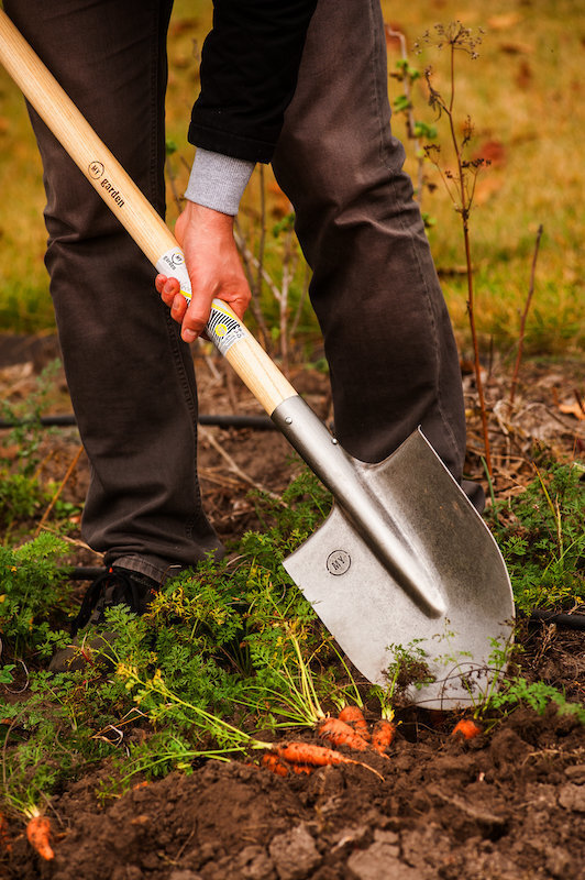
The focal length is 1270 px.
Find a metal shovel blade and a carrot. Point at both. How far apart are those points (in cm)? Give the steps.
Metal shovel blade: pixel (400, 609), depth ≈ 135.5 cm
Carrot: pixel (316, 756), depth ≈ 121.2 cm
Gap in the image plane ≈ 15.2 cm
Depth gap = 135.5 − 121.2 = 14.3 cm
Total distance = √(gap in the image plane² + depth gap²) = √(15.2² + 14.3²) = 20.9 cm
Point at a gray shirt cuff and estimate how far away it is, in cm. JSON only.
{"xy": [218, 180], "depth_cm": 136.0}
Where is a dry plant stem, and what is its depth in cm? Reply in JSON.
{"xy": [467, 249], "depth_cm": 155.3}
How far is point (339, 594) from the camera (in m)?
1.368
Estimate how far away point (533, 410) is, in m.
1.925
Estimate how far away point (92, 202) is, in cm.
148.0
